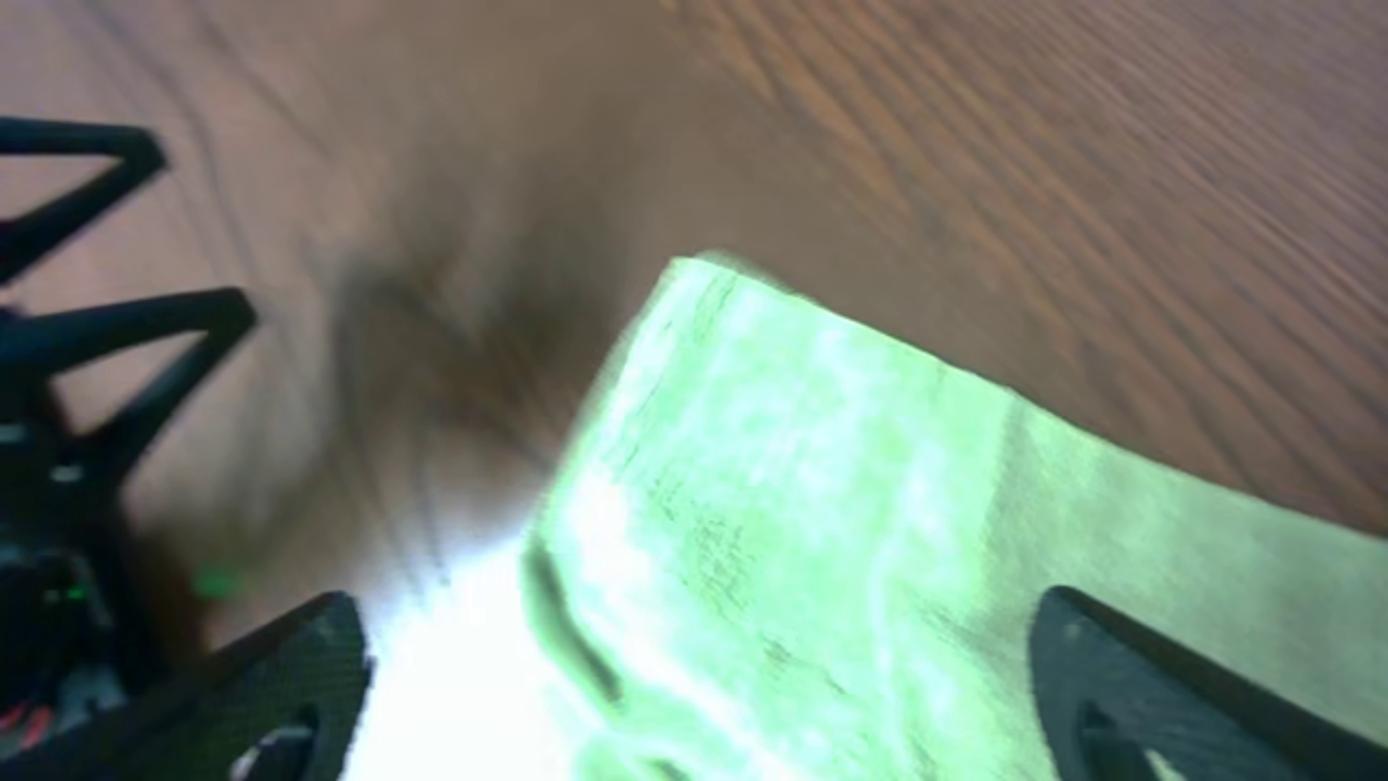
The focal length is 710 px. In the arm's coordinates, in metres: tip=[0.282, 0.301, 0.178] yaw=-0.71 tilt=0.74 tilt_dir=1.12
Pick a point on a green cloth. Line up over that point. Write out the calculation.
Green cloth: pixel (827, 508)
Spot straight below the gripper: (798, 610)
Gap right in the image: about 0.011 m
Gap up in the image: about 0.037 m
Image right, in the arm's axes = (cos(yaw), sin(yaw)) = (cos(-0.71), sin(-0.71)) = (0.758, -0.652)
Image up, in the arm's axes = (-sin(yaw), cos(yaw)) = (0.652, 0.758)
Move = gap right * image right + gap up * image up = 0.011 * (0.758, -0.652) + 0.037 * (0.652, 0.758) = (0.032, 0.021) m
Target = tip + move = (0.282, 0.301) + (0.032, 0.021) = (0.314, 0.322) m
Distance to move = sqrt(0.032^2 + 0.021^2) = 0.038 m
Lined up before the move (within 0.02 m)? 0.038 >= 0.02, so no
